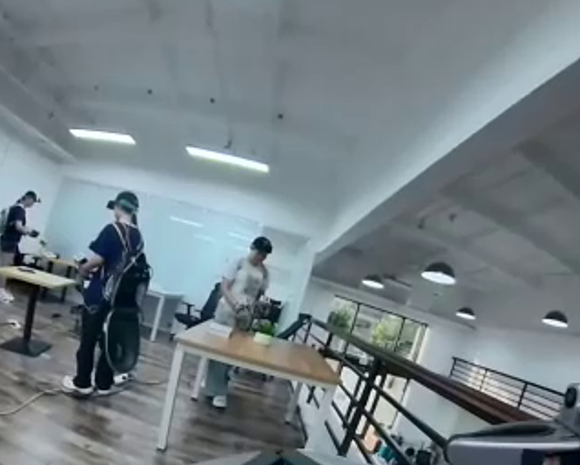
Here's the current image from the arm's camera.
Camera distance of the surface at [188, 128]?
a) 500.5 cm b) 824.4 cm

a

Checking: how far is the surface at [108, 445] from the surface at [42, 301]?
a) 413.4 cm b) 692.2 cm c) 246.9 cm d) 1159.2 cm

a

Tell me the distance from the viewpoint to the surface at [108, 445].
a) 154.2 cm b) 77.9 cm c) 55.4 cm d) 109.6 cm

d

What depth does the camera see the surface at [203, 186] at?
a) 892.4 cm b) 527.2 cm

b

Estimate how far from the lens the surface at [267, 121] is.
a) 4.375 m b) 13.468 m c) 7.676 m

a

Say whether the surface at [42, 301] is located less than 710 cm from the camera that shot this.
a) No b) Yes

b

